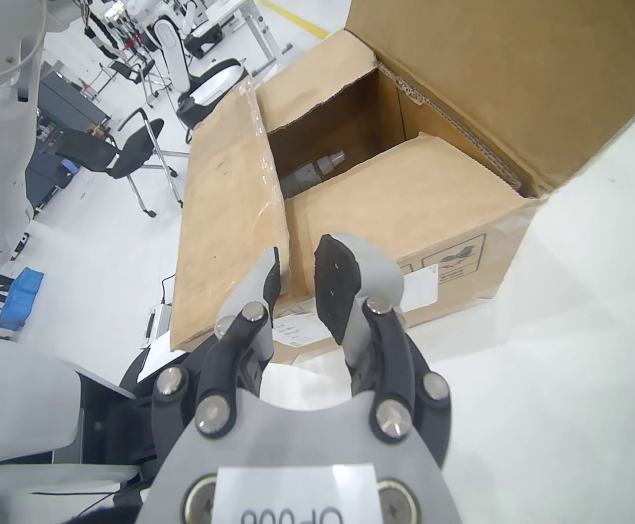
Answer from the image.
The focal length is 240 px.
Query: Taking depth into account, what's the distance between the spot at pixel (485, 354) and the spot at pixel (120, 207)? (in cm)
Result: The distance is about 310.2 cm.
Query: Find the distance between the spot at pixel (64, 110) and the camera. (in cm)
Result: Around 361.4 cm.
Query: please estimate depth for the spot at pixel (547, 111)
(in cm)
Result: About 10.2 cm.
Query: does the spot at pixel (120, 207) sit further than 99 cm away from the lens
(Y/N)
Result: Y
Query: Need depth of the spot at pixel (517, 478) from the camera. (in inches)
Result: Looks like 6.4 in.
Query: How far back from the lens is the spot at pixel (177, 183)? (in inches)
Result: Around 80.6 in.
